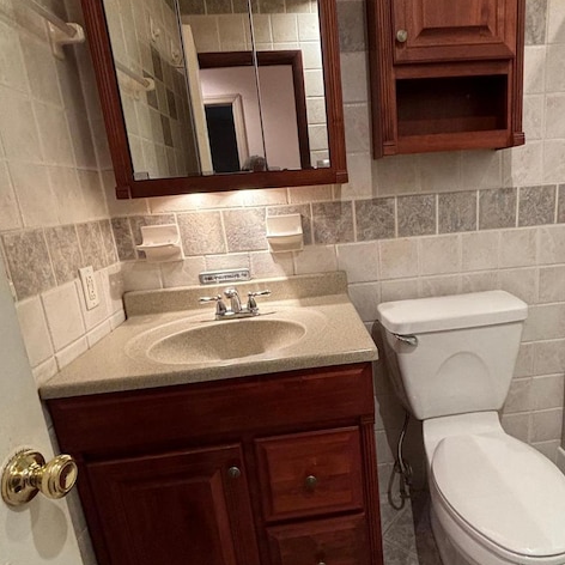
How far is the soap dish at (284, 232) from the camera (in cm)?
133.9
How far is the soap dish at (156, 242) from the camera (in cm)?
130.9
